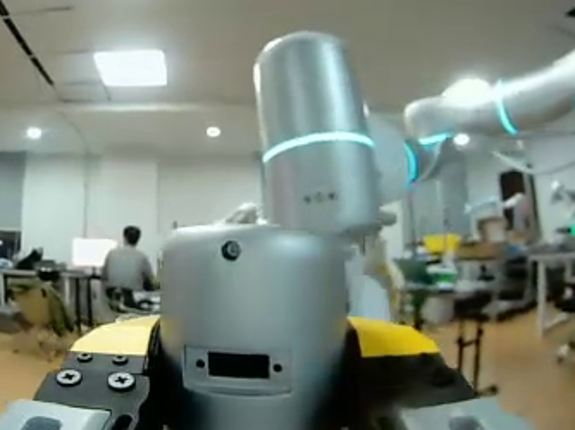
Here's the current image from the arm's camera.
Operator: How far from the camera would you say the surface at column 438, row 212 is? (in feet) Format: JSON
Robot: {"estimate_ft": 15.1}
Operator: How far from the camera would you say the surface at column 0, row 356 is? (in feet) Format: JSON
Robot: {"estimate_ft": 7.8}
Operator: How far from the camera would you say the surface at column 407, row 45 is? (in feet) Format: JSON
Robot: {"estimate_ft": 9.0}
Operator: How far from the camera would you say the surface at column 28, row 174 is? (in feet) Format: JSON
Robot: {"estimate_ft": 13.1}
Operator: How far from the camera would you say the surface at column 383, row 61 is? (in feet) Format: JSON
Robot: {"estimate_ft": 9.9}
Operator: How far from the camera would you say the surface at column 407, row 11 is? (in feet) Format: JSON
Robot: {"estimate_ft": 7.5}
